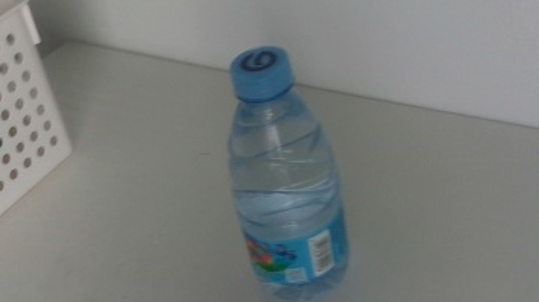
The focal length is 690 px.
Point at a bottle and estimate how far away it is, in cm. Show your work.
Location: (289, 184)
Edges: (231, 172), (335, 158)
Span in pixels = √((335 - 231)² + (172 - 158)²) = 105 px
Physical span ≈ 6.1 cm
Depth = focal length · physical span / span in pixels = 690 · 6.1 / 105 = 40.1 cm
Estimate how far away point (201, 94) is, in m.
0.672
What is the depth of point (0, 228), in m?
0.562
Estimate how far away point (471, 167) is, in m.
0.526
